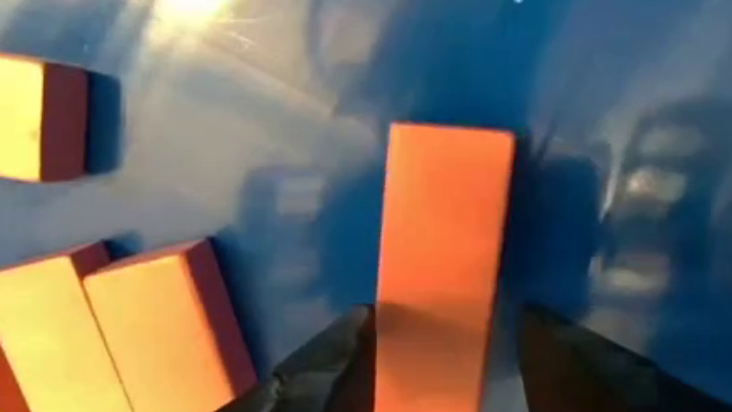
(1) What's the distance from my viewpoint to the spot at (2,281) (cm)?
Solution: Its depth is about 11.9 centimetres.
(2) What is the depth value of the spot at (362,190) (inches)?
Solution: I'd estimate 4.8 inches.
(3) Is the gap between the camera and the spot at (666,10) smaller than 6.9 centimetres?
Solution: no
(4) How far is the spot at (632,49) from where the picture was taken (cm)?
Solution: It's 11.1 centimetres away.
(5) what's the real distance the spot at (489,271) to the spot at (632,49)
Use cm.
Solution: Estimated: 5.8 centimetres.
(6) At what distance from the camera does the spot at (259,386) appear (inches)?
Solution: 2.8 inches from the camera.
